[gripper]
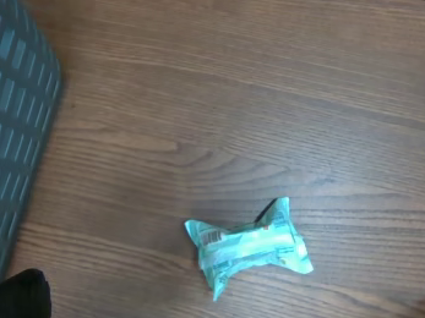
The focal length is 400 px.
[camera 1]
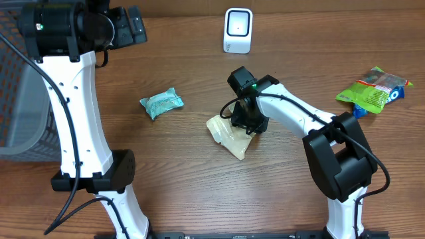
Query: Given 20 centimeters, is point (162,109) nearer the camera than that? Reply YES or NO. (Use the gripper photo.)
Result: NO
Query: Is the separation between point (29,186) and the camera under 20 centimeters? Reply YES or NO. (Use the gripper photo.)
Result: NO
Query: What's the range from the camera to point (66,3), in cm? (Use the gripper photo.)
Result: 49.5 centimeters
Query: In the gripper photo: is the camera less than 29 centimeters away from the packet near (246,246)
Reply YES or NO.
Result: NO
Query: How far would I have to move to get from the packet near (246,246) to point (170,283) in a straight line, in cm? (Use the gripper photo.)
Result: 10.3 centimeters
